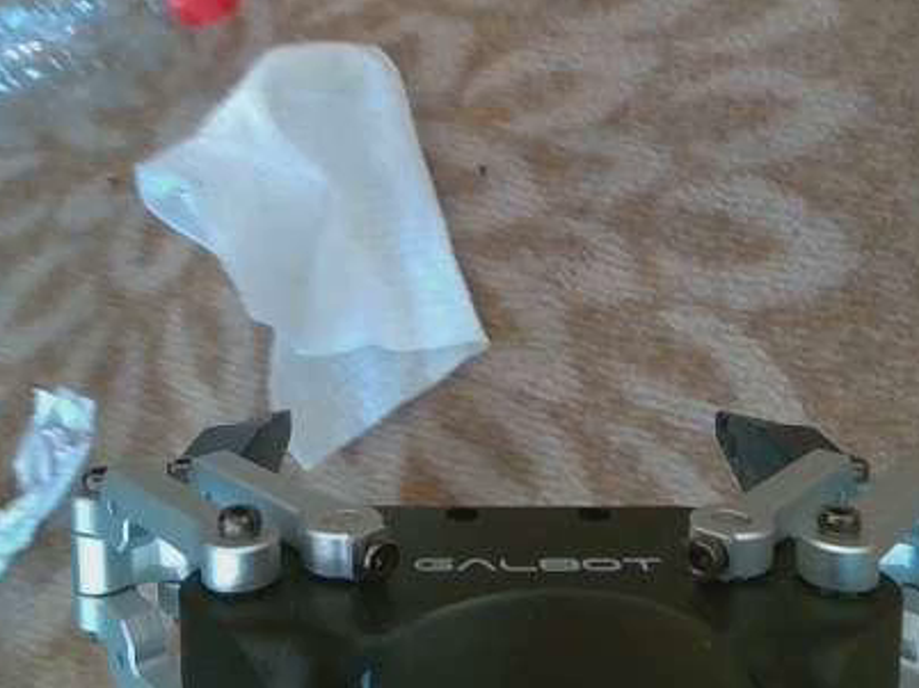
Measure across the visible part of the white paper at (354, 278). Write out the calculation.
True span ≈ 11.2 cm
Endpoints: (240, 84), (421, 391)
Span in the image = √((421 − 240)² + (391 − 84)²) = 356 px
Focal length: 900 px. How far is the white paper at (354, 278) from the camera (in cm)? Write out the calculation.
Depth = focal length × true span / span in the image = 900 × 11.2 / 356 = 28.3 cm
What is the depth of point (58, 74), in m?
0.359
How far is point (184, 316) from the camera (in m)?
0.313
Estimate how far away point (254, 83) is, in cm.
28.1
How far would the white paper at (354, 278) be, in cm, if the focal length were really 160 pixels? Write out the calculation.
Depth = focal length × true span / span in the image = 160 × 11.2 / 356 = 5.0 cm
